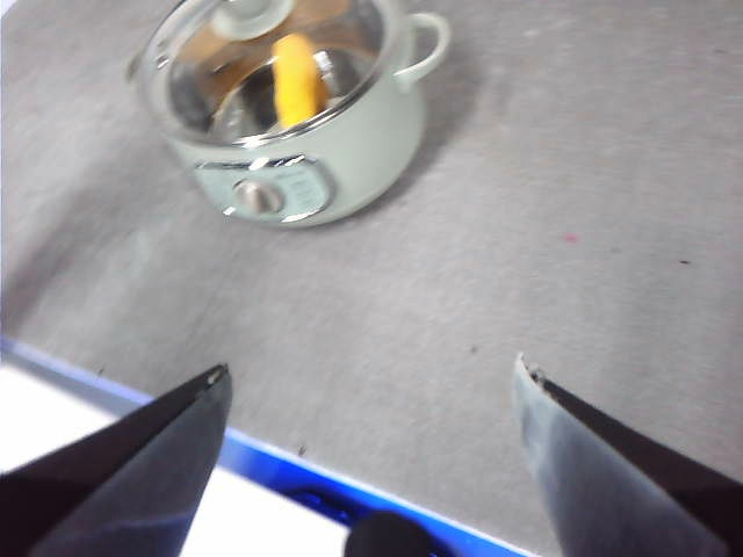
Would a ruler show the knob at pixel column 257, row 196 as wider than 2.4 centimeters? Yep
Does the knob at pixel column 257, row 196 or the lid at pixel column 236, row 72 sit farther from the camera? lid
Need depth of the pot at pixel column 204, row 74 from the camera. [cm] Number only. 52.3
